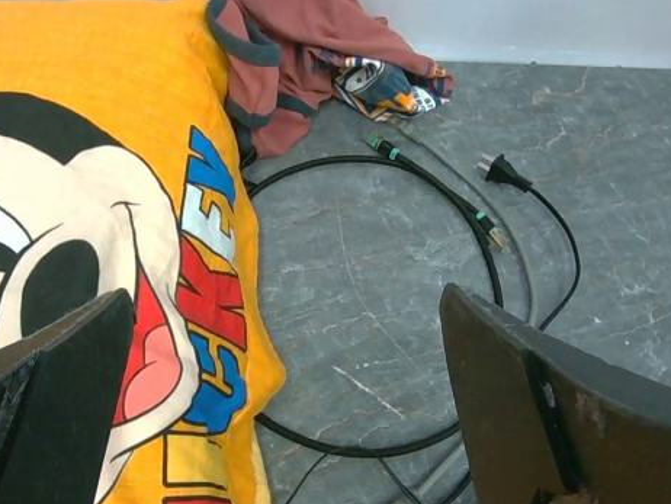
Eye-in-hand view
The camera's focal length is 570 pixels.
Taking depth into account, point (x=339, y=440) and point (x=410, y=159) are 29.2cm apart.
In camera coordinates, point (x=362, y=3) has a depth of 62.2cm.
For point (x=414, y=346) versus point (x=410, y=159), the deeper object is point (x=410, y=159).
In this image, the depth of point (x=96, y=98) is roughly 37.2cm.
